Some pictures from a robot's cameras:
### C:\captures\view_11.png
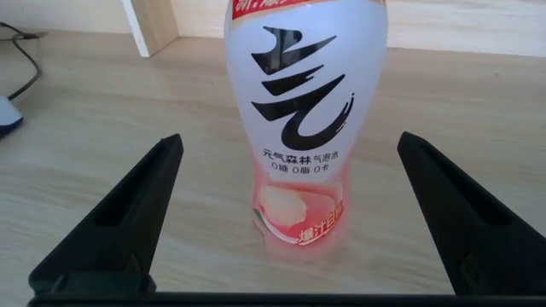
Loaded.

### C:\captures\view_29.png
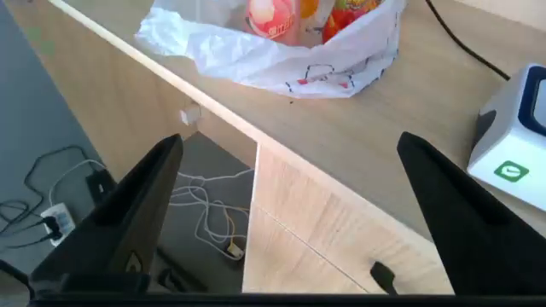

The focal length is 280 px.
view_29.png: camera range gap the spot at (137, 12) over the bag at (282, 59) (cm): 10
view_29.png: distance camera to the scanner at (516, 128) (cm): 22
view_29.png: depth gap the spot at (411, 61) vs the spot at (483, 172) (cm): 10
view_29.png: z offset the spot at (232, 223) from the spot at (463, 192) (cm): 105
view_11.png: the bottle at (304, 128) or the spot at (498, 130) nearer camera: bottle at (304, 128)
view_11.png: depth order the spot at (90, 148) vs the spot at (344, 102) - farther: spot at (90, 148)
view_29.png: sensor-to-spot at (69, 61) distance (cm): 86
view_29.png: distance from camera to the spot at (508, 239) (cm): 7
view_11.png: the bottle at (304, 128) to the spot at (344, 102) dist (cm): 2
